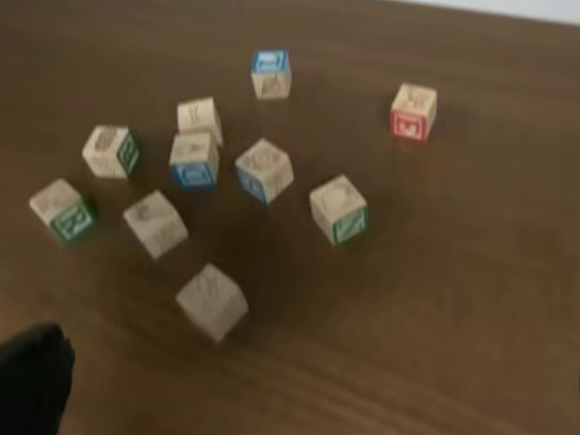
If the red-faced cube at pixel (x=415, y=100) were slid straight toward the pale block at pixel (x=212, y=300), would it move left or right across the image?
=> left
To swap the pale block at pixel (x=212, y=300) and the red-faced cube at pixel (x=415, y=100), which way should someone at the camera slide the red-faced cube at pixel (x=415, y=100), left or right?
=> left
